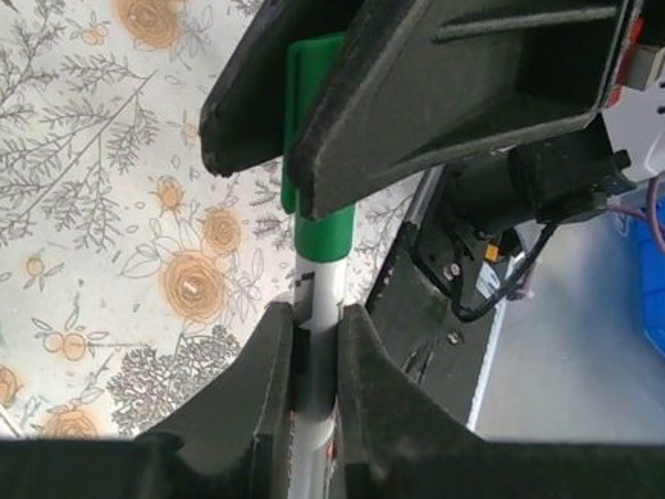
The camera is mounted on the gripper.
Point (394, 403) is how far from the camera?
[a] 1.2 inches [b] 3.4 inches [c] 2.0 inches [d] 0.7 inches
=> b
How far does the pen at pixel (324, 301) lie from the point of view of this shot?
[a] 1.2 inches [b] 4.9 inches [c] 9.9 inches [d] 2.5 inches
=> b
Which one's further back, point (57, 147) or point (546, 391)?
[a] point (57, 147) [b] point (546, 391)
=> b
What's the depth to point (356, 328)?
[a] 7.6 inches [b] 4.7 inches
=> b
